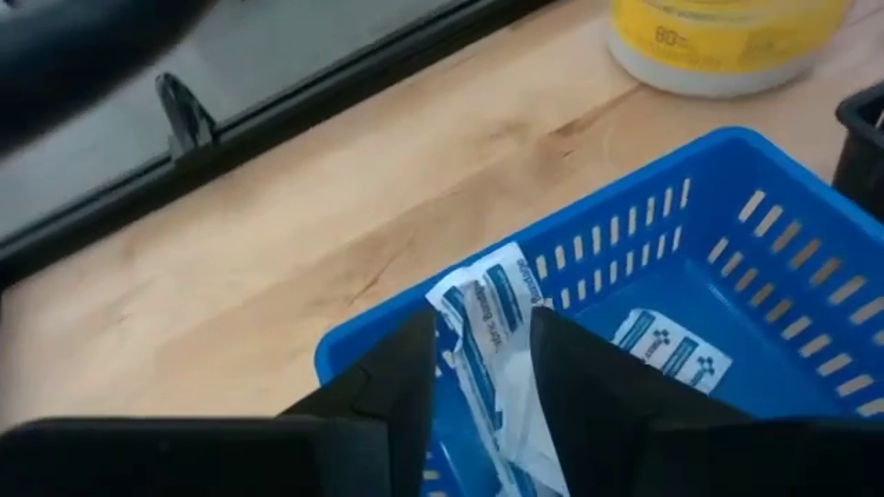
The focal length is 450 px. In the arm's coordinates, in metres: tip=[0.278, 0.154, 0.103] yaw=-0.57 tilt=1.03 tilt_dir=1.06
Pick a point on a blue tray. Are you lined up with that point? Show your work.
Blue tray: at (718, 249)
Where the gripper would land if lowered vertically: (489, 391)
Offset right in the image ≈ 0.089 m
Offset up in the image ≈ 0.052 m
Image right, in the arm's axes = (cos(yaw), sin(yaw)) = (cos(-0.57), sin(-0.57)) = (0.842, -0.540)
Image up, in the arm's axes = (-sin(yaw), cos(yaw)) = (0.540, 0.842)
Move = offset right × image right + offset up × image up = 0.089 × (0.842, -0.540) + 0.052 × (0.540, 0.842) = (0.103, -0.004) m
Target = tip + move = (0.278, 0.154) + (0.103, -0.004) = (0.381, 0.150) m
Length of the move = √(0.103² + (-0.004)²) = 0.103 m
Lined up (within 0.02 m)? 0.103 ≥ 0.02, so no
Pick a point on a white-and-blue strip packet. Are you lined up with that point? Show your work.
White-and-blue strip packet: at (486, 311)
Where the gripper would land if lowered vertically: (489, 391)
Offset right in the image ≈ 0.001 m
Offset up in the image ≈ 0.019 m
Image right, in the arm's axes = (cos(yaw), sin(yaw)) = (cos(-0.57), sin(-0.57)) = (0.842, -0.540)
Image up, in the arm's axes = (-sin(yaw), cos(yaw)) = (0.540, 0.842)
Move = offset right × image right + offset up × image up = 0.001 × (0.842, -0.540) + 0.019 × (0.540, 0.842) = (0.011, 0.015) m
Target = tip + move = (0.278, 0.154) + (0.011, 0.015) = (0.289, 0.169) m
Length of the move = √(0.011² + 0.015²) = 0.019 m
Lined up (within 0.02 m)? 0.019 < 0.02, so yes
